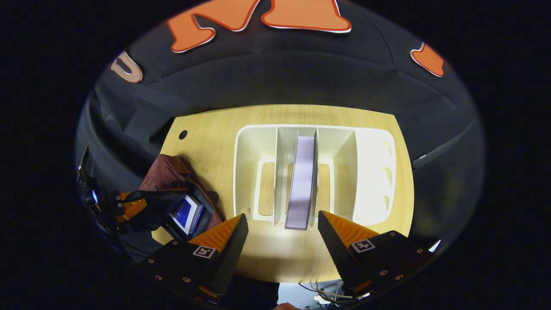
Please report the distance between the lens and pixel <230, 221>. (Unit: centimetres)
12.2 centimetres

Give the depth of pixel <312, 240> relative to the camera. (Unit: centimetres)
33.5 centimetres

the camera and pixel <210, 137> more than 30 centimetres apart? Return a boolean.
true

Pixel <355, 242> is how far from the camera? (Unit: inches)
2.7 inches

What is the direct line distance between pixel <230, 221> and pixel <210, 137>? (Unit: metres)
0.476 metres

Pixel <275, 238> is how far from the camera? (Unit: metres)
0.349 metres

